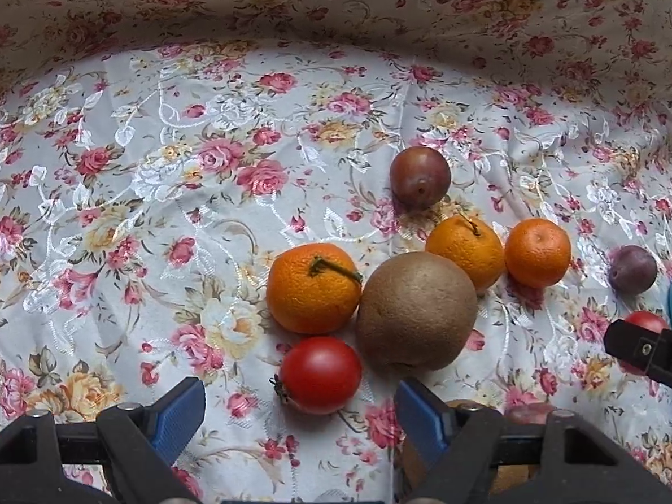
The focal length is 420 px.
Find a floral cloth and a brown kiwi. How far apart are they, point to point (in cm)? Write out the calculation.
Floral cloth: pixel (97, 121), depth ≈ 24.2 cm
Brown kiwi: pixel (417, 304), depth ≈ 16.7 cm
Difference across the image ≈ 21.8 cm
Depth difference = 24.2 − 16.7 = 7.5 cm
Total distance = √(difference across the image² + depth difference²) = √(21.8² + 7.5²) = 23.1 cm
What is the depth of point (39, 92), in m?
0.250
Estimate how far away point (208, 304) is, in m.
0.201
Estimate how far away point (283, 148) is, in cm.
24.2
